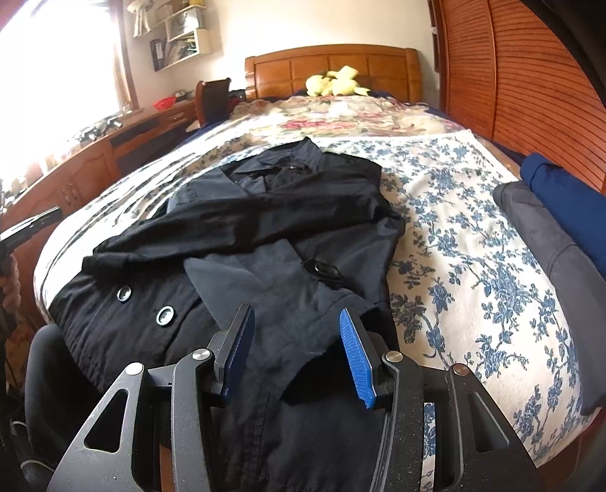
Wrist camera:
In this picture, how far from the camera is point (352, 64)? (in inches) 54 inches.
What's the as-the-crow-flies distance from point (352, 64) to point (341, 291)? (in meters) 1.97 meters.
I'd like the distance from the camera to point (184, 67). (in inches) 64 inches.
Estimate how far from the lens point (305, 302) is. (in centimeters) 19 centimeters.
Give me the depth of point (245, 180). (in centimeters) 48 centimeters.
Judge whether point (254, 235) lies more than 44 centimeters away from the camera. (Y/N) N.
